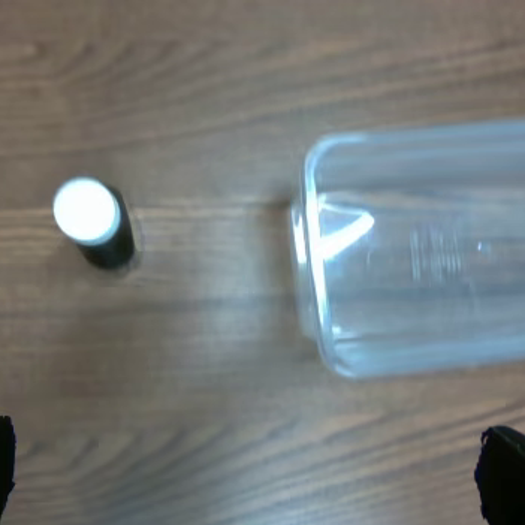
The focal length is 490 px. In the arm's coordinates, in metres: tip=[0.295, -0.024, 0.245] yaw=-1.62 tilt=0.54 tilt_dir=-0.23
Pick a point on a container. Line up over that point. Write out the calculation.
Container: at (506, 240)
Spot straight below the gripper: (204, 343)
Offset right in the image ≈ 0.232 m
Offset up in the image ≈ 0.081 m
Image right, in the arm's axes = (cos(yaw), sin(yaw)) = (cos(-1.62), sin(-1.62)) = (-0.049, -0.999)
Image up, in the arm's axes = (-sin(yaw), cos(yaw)) = (0.999, -0.049)
Move = offset right · image right + offset up · image up = 0.232 · (-0.049, -0.999) + 0.081 · (0.999, -0.049) = (0.070, -0.236) m
New position = tip + move = (0.295, -0.024) + (0.070, -0.236) = (0.365, -0.260) m
Length of the move = √(0.070² + (-0.236)²) = 0.246 m
Lined up before moving (within 0.02 m)? 0.246 ≥ 0.02, so no
